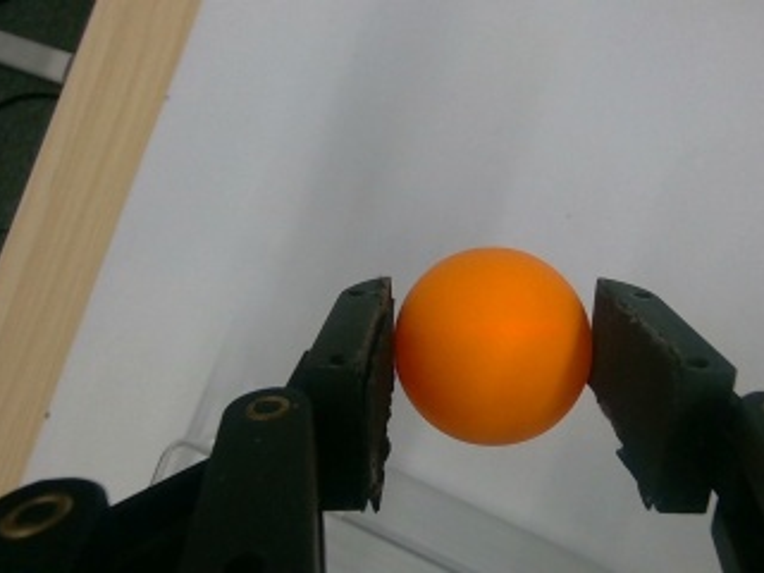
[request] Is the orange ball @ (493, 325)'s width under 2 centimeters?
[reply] No.
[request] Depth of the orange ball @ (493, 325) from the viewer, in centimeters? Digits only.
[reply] 8.0
